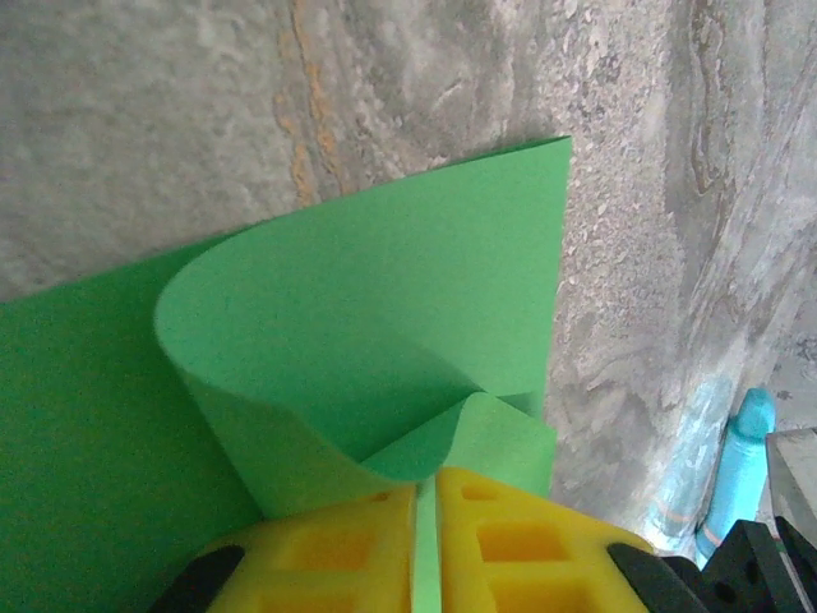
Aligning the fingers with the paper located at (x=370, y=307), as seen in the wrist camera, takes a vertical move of four centimetres up.
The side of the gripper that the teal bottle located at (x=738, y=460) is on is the right.
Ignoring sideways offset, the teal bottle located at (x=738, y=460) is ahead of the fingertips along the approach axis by twenty-three centimetres.
